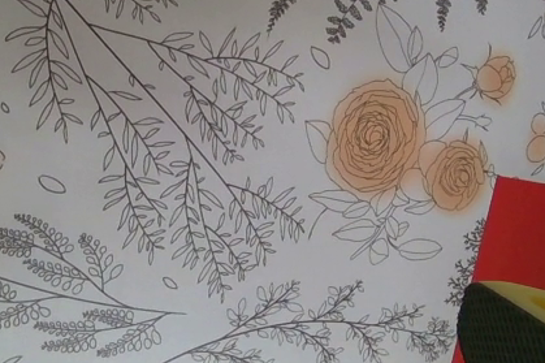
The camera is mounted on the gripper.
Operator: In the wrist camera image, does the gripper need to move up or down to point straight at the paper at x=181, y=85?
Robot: up
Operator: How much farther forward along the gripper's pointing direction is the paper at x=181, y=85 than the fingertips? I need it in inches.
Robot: 3 inches
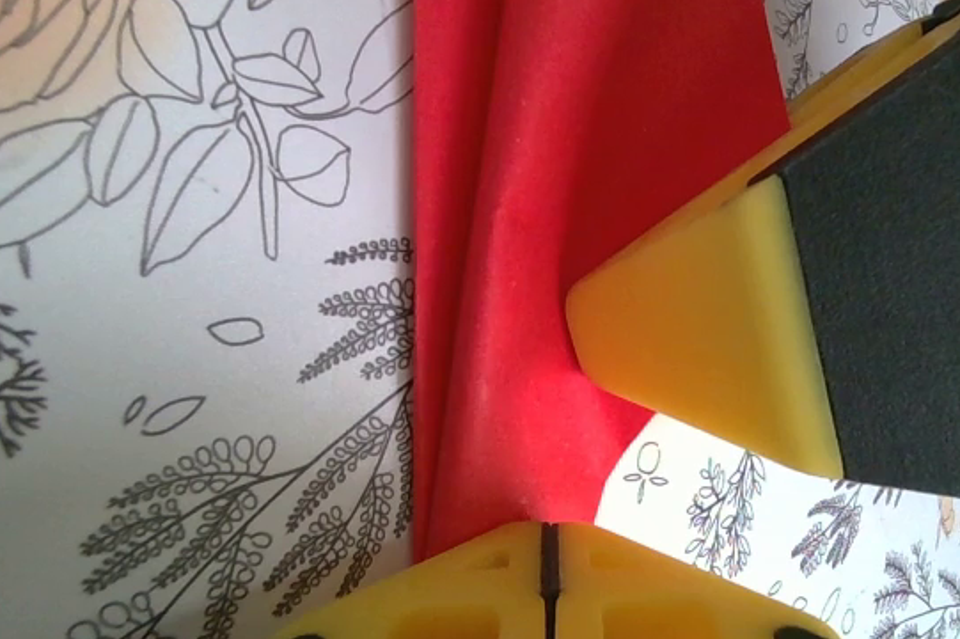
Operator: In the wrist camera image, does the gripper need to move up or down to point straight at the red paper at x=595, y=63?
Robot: up
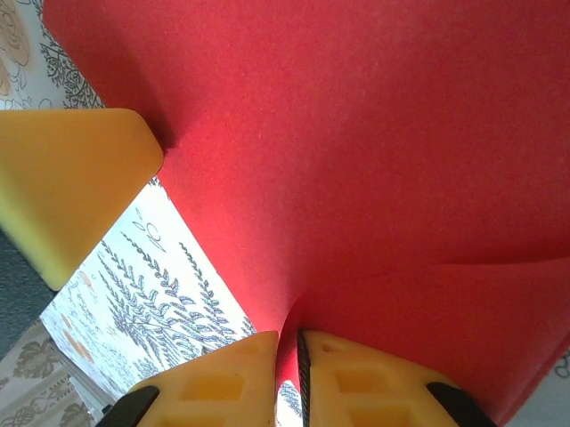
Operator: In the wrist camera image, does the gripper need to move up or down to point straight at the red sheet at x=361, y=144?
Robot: up
